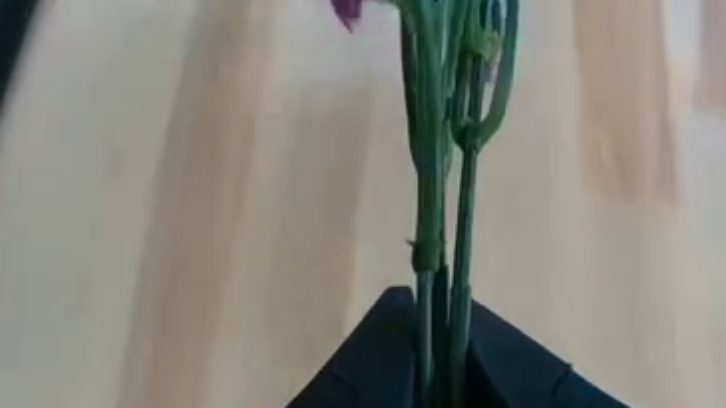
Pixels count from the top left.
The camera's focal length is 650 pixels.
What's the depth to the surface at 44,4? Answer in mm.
That's 272 millimeters.
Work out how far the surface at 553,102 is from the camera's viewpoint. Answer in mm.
It's roughly 281 millimeters from the lens.
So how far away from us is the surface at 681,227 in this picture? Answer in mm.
265 millimeters, roughly.
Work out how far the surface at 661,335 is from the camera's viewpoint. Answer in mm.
That's 247 millimeters.
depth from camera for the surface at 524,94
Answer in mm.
It's roughly 281 millimeters from the lens.
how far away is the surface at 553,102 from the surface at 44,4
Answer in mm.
Looks like 220 millimeters.
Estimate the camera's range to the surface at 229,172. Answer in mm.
Close to 253 millimeters.
